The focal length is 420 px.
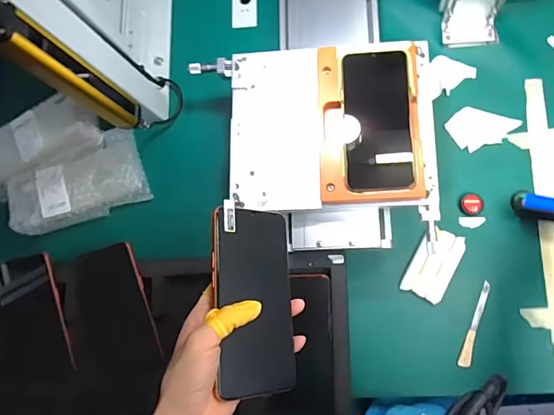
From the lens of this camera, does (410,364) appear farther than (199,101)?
No

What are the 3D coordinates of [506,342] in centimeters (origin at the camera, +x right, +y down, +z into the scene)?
(29.9, 17.6, 51.4)

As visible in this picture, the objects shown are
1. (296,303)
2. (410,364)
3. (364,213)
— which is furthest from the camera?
(410,364)

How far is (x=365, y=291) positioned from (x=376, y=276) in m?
0.026

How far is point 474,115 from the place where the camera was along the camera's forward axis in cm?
55.2

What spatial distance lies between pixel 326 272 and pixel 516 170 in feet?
0.978

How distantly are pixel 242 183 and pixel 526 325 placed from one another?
1.333 feet

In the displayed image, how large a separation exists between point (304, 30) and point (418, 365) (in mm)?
465

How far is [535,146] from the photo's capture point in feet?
1.758

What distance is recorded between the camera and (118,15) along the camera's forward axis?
1.908ft

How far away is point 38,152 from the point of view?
62.4cm

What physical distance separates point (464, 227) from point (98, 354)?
518 millimetres

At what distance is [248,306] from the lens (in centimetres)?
35.4

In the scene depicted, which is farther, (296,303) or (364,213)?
(364,213)

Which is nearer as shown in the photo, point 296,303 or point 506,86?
point 296,303

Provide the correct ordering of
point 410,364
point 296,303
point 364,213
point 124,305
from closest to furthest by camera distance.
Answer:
1. point 296,303
2. point 364,213
3. point 410,364
4. point 124,305

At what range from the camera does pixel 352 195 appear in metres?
0.446

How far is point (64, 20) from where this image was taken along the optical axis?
446 millimetres

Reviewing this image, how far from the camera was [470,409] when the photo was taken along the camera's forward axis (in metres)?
0.290

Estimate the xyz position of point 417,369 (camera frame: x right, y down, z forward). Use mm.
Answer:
(187, 215, 539)

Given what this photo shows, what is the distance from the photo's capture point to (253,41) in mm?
644

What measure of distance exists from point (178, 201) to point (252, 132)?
0.200m

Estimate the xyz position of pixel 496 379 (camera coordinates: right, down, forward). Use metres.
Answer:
(0.169, 0.132, 0.305)
